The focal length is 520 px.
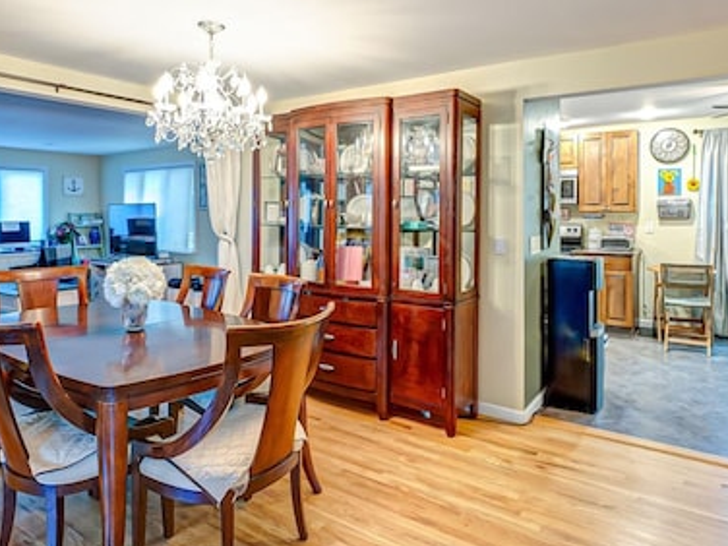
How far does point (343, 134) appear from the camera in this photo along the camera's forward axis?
3.58m

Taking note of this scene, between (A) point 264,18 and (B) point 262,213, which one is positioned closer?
(A) point 264,18

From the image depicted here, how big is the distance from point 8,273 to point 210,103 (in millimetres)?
1708

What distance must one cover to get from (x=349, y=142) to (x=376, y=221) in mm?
631

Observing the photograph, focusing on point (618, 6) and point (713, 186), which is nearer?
point (618, 6)

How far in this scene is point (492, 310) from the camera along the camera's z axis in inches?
136

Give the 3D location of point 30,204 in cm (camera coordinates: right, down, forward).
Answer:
(-533, -115, 854)

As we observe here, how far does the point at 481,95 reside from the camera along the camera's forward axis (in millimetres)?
3351

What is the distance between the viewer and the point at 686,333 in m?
5.28

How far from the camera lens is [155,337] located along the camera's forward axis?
240 cm

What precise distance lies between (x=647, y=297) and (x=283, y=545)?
5.14 m

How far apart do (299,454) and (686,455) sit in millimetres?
2213

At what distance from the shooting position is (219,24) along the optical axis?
2606 millimetres

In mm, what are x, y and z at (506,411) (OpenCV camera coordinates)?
(944, 892, 3436)

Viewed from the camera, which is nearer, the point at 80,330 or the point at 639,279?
the point at 80,330

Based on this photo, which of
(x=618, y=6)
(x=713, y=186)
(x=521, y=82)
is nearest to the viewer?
(x=618, y=6)

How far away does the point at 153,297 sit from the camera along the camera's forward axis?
8.05ft

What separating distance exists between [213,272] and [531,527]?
2.27 meters

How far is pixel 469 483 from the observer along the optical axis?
2.67m

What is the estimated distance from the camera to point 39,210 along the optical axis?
8627 millimetres

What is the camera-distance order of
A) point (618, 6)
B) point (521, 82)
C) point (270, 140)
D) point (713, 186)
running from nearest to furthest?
point (618, 6) → point (521, 82) → point (270, 140) → point (713, 186)

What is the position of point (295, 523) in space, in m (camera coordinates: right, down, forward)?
(-0.28, 1.06, 2.34)

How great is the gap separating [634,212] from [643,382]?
243 centimetres
